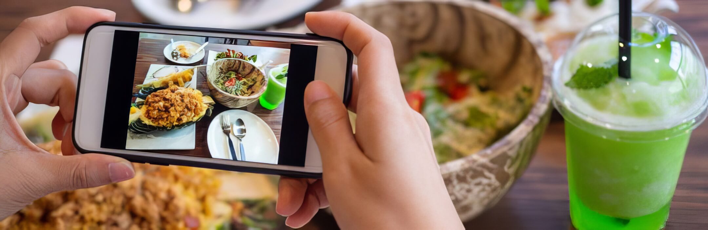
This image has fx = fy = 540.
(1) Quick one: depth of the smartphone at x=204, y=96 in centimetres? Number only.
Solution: 27.3
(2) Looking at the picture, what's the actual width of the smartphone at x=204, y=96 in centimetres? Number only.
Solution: 7.0
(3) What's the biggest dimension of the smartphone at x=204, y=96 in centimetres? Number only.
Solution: 13.7
